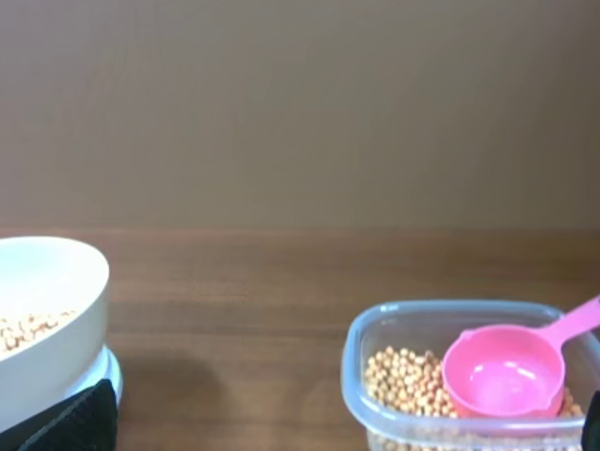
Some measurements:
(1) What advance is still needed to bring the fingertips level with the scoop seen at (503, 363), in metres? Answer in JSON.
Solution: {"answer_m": 0.193}
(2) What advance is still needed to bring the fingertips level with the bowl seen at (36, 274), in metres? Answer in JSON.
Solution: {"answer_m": 0.252}
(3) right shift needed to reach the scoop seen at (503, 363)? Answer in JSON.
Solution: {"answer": true}
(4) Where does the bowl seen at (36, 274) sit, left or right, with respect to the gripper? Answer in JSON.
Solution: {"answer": "left"}
